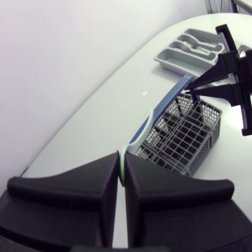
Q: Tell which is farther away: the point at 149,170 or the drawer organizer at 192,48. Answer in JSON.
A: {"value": "drawer organizer at 192,48"}
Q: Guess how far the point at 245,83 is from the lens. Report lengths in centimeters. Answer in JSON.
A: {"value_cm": 15.9}
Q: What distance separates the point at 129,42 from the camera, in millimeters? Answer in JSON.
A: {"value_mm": 766}
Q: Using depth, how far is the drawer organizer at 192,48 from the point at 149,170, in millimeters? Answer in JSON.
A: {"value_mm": 714}
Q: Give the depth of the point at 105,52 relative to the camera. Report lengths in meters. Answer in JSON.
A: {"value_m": 0.717}
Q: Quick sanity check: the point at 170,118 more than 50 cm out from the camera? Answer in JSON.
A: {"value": false}
